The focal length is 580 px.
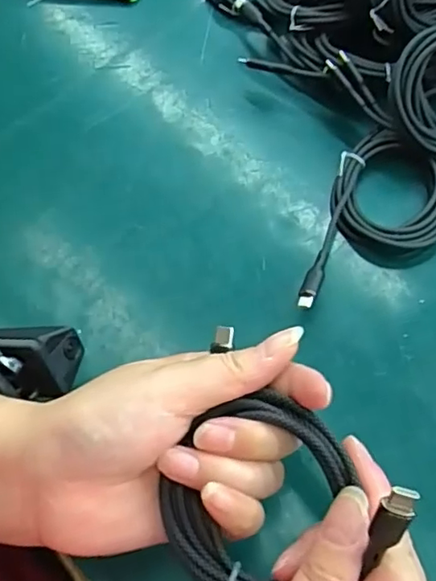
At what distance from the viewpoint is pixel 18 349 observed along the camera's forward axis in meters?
0.275

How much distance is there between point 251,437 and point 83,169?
24.0 centimetres

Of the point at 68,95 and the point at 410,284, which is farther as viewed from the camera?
the point at 68,95

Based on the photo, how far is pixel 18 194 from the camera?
1.285 ft

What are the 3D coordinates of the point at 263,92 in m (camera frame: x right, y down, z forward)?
(0.033, -0.144, 0.416)

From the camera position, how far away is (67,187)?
0.389 meters

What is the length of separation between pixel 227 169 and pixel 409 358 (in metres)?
0.167

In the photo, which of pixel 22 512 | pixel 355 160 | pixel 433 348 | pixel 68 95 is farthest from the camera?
pixel 68 95

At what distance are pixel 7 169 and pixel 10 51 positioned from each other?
12.3 cm

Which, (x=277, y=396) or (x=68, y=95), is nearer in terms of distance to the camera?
(x=277, y=396)

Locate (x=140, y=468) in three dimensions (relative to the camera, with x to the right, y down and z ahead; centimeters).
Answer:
(-3.0, 6.9, 22.5)

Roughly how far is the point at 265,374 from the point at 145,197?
190 millimetres

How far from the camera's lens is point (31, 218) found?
38.3cm

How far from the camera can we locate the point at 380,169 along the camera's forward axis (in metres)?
0.382

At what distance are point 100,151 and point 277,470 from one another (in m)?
0.254

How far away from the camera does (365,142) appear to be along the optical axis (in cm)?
37.6

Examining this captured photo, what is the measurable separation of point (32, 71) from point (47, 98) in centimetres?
3.5

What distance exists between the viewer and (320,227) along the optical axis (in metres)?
0.364

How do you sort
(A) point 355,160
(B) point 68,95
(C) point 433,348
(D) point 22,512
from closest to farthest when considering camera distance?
(D) point 22,512 → (C) point 433,348 → (A) point 355,160 → (B) point 68,95

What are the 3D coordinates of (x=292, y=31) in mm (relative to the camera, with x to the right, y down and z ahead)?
(53, -185, 407)

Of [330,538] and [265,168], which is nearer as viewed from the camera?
[330,538]

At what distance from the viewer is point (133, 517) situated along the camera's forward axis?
0.229 metres

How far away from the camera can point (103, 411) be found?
8.57 inches
